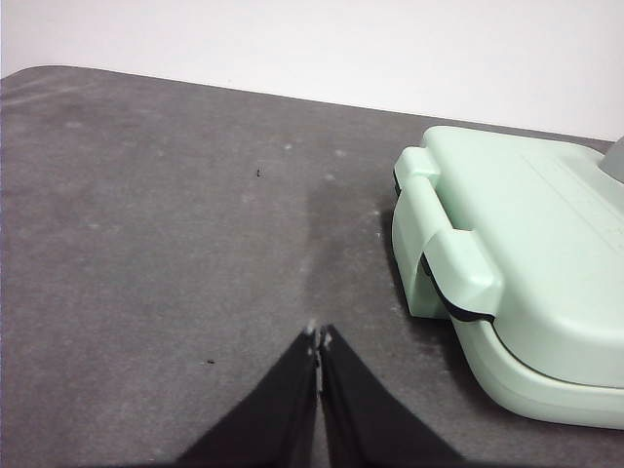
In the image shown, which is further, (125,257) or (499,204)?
(125,257)

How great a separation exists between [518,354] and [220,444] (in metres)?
0.174

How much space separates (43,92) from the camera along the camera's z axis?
55.5cm

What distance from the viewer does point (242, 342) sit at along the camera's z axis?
26.4cm

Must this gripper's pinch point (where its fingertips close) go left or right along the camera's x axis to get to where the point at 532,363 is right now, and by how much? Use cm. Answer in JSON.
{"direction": "right", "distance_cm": 9.6}

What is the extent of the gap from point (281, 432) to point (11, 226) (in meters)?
0.333

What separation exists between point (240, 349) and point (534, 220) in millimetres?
187

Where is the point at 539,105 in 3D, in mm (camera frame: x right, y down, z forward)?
(356, -208, 720)

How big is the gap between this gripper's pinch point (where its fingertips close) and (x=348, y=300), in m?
0.188

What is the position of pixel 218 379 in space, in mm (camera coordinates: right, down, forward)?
(-55, 79, 241)

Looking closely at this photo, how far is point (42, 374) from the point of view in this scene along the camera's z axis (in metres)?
0.228

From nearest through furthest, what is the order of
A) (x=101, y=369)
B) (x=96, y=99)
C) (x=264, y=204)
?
1. (x=101, y=369)
2. (x=264, y=204)
3. (x=96, y=99)

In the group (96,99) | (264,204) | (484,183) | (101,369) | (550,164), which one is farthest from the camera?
(96,99)

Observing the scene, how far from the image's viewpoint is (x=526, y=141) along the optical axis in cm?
38.1

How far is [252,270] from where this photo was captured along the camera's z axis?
32.2 cm

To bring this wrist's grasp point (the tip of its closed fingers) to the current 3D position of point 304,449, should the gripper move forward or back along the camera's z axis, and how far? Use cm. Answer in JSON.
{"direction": "back", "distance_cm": 2.6}

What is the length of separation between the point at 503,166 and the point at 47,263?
32.4cm

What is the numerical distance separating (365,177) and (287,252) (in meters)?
0.169

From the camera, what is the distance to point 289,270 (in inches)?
12.91

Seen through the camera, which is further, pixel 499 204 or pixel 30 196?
pixel 30 196

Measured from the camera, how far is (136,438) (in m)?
0.208

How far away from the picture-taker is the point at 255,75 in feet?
2.194

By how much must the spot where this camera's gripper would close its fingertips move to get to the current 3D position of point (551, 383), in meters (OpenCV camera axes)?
(0.104, 0.038, 0.079)

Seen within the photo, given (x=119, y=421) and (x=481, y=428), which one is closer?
(x=119, y=421)

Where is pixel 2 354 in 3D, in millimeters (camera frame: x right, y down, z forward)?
(-167, 63, 234)

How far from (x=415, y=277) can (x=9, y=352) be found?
234mm

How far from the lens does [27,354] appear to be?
0.775 ft
